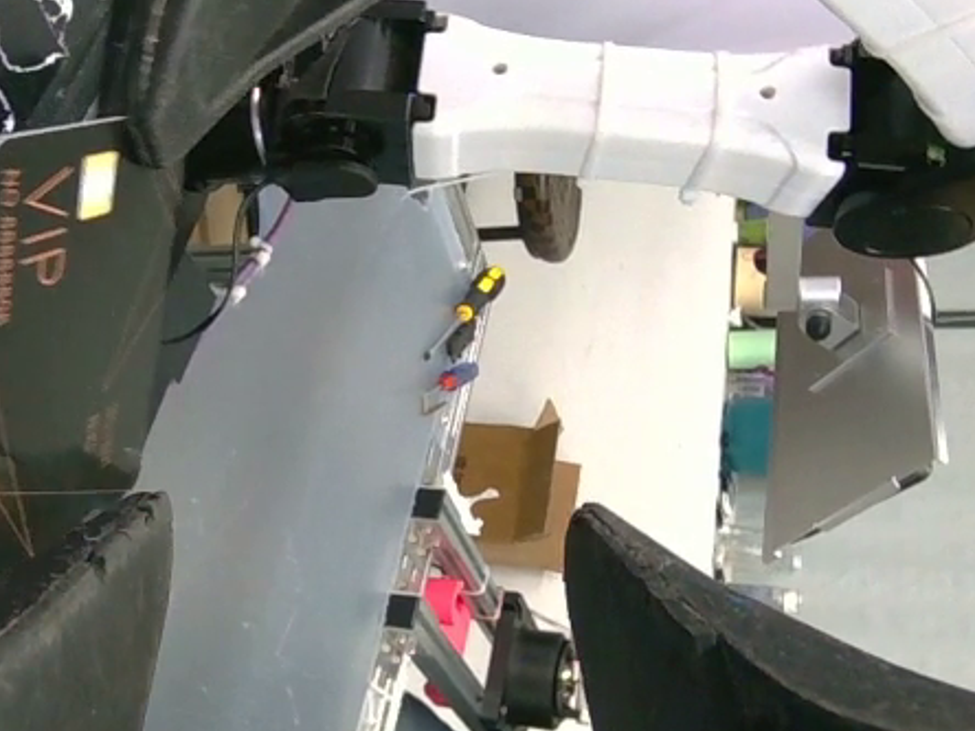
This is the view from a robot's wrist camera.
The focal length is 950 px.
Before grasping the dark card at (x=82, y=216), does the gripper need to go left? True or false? True.
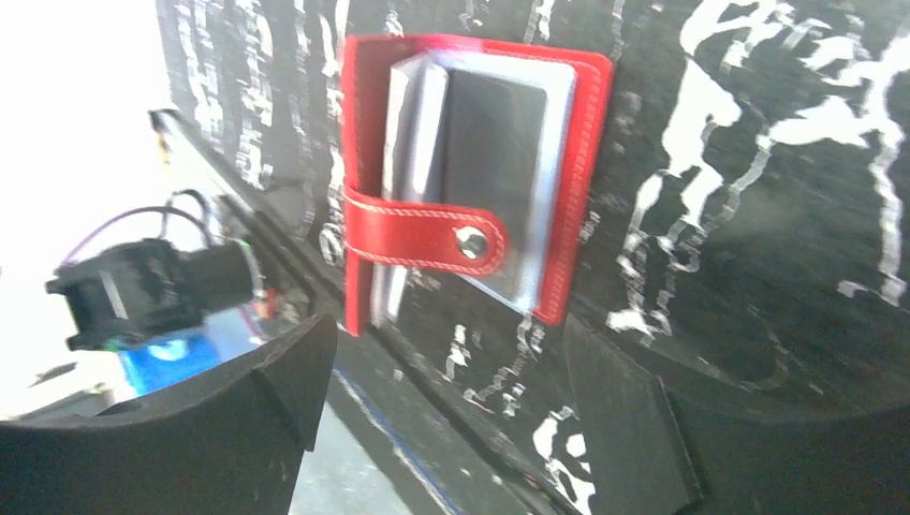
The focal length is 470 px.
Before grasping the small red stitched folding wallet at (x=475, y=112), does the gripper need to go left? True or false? False.
